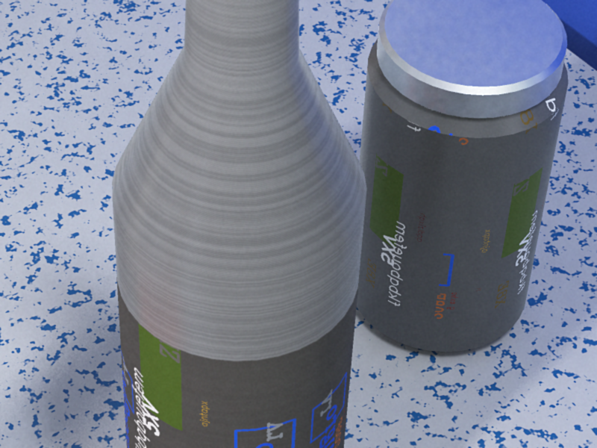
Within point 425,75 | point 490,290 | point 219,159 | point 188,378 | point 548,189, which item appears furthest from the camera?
point 548,189

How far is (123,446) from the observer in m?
0.663

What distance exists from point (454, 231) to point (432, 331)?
0.059 meters

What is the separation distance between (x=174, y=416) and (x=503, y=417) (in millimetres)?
197

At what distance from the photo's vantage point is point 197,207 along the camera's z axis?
46.9cm

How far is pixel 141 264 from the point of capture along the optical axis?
489 millimetres

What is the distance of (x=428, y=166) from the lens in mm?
626

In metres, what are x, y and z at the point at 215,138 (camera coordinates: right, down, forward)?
(-0.023, -0.023, 0.461)

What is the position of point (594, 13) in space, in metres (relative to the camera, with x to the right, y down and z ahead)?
(0.152, -0.108, 0.862)

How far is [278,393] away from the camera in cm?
51.5

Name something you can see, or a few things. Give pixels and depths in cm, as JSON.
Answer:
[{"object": "jar", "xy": [457, 166], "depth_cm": 62.2}]

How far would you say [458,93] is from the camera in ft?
1.974

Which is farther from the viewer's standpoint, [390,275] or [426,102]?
[390,275]

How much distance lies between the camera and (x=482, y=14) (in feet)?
2.069

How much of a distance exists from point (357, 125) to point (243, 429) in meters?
0.303

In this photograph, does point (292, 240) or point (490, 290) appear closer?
point (292, 240)

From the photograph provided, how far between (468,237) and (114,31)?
0.272 metres

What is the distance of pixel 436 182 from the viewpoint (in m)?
0.630
